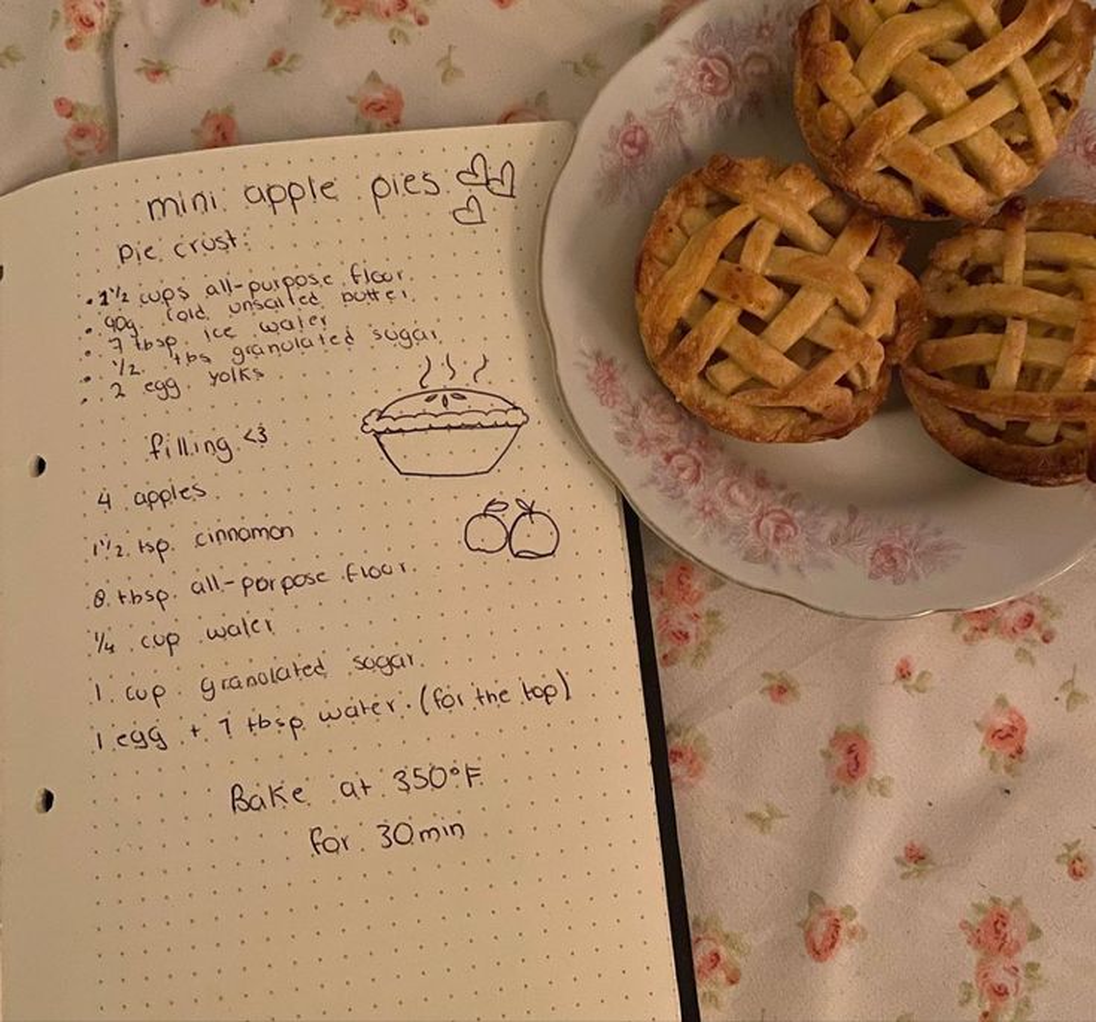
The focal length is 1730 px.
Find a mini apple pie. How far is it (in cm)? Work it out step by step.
Position in the image: (773, 302)
Edge pixels: (671, 188), (871, 412)
Apparent size = √((871 - 671)² + (412 - 188)²) = 300 px
Physical size ≈ 7.0 cm
Distance = focal length · physical size / apparent size = 1730 · 7.0 / 300 = 40.4 cm
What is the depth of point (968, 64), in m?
0.40
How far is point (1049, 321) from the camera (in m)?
0.39
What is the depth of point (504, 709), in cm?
40.5
